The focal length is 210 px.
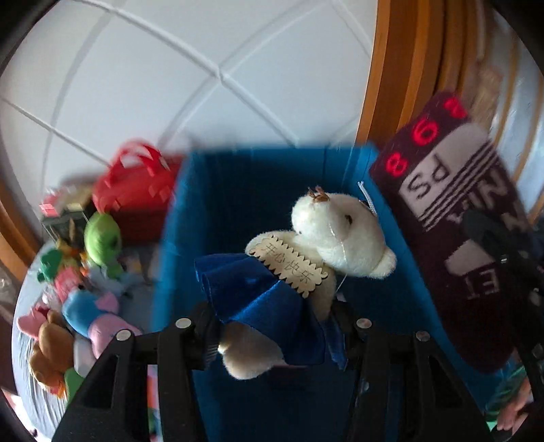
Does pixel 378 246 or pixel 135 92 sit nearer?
pixel 378 246

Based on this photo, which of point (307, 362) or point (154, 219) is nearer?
point (307, 362)

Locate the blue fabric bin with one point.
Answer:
[217, 211]

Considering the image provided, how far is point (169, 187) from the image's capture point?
1.530ft

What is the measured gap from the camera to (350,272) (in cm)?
10.5

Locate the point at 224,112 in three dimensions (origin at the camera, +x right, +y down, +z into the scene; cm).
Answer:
(-14.2, -35.3, 56.1)

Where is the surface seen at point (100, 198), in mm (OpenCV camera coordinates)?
(-444, -75, 406)

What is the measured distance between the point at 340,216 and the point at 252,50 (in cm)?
61.5

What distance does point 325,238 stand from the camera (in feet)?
0.324

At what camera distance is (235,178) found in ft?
1.576

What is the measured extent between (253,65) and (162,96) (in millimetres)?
277

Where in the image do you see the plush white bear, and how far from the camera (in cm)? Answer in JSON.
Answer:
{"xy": [326, 238], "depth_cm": 9.9}

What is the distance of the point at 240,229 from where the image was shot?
0.599 meters

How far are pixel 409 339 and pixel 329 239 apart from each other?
0.202 feet

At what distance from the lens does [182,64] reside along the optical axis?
0.397 metres

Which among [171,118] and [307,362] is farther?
[171,118]

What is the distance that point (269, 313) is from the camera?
8.3 centimetres

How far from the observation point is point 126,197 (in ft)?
1.441

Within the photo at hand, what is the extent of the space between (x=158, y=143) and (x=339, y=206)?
2.052ft
